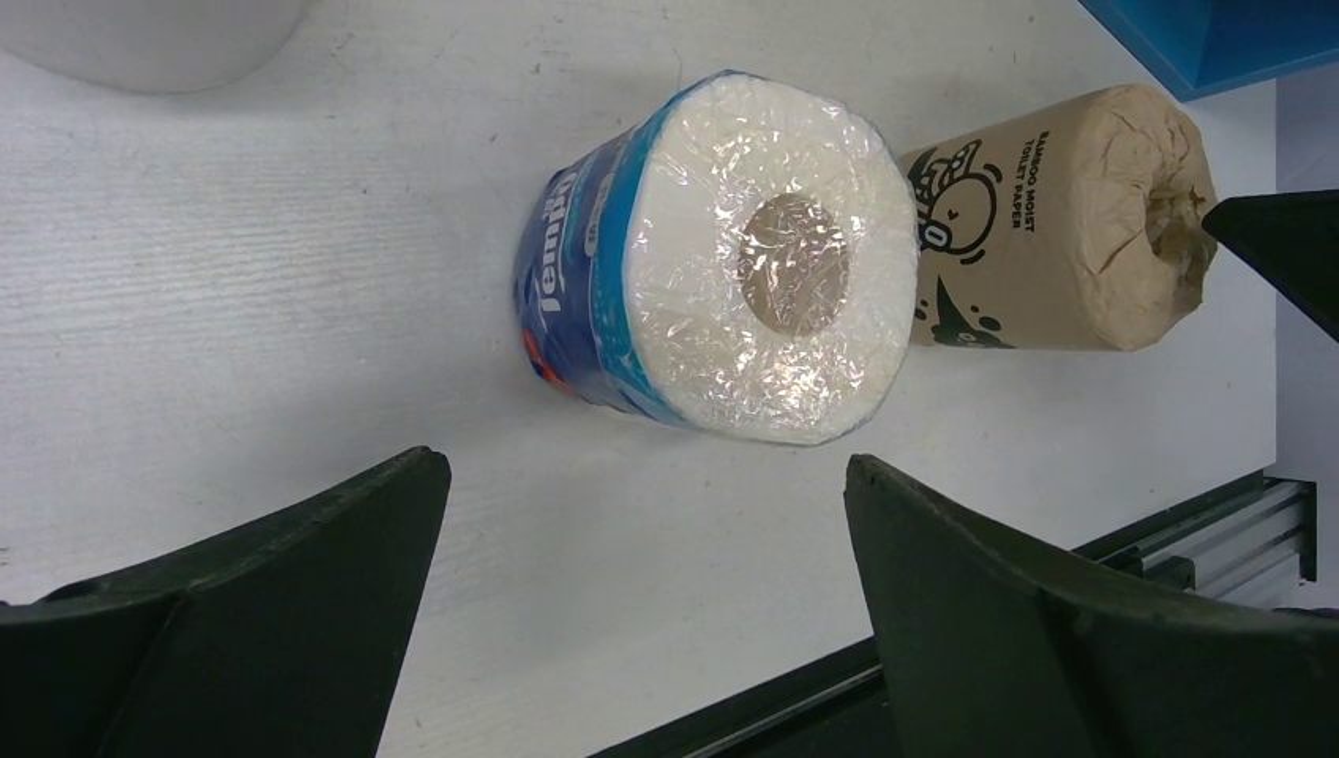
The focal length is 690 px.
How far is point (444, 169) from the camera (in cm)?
25.5
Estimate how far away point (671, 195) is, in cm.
17.7
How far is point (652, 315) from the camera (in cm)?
17.6
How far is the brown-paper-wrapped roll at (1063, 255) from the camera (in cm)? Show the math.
Real size ≈ 9.4 cm
Edges: (1054, 106), (1069, 347)
Apparent size = √((1069 − 1054)² + (347 − 106)²) = 241 px
Distance = focal length × real size ÷ apparent size = 690 × 9.4 ÷ 241 = 26.9 cm
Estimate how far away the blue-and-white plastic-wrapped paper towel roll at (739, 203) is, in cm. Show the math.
Real size ≈ 9.9 cm
Edges: (679, 425), (772, 82)
Apparent size = √((772 − 679)² + (425 − 82)²) = 355 px
Distance = focal length × real size ÷ apparent size = 690 × 9.9 ÷ 355 = 19.2 cm
